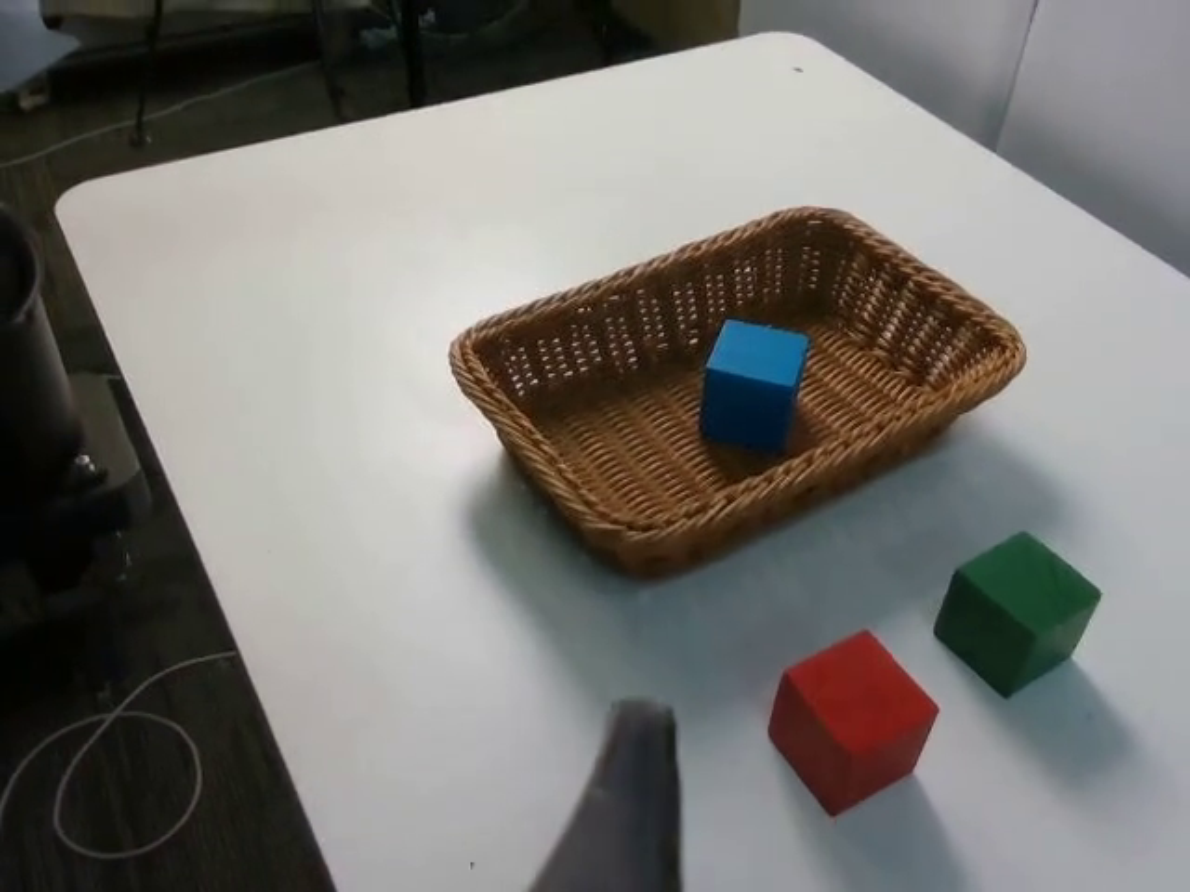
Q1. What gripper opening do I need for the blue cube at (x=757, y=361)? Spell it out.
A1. five centimetres

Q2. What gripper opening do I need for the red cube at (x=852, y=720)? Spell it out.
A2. seven centimetres

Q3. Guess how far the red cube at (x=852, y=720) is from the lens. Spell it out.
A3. forty-eight centimetres

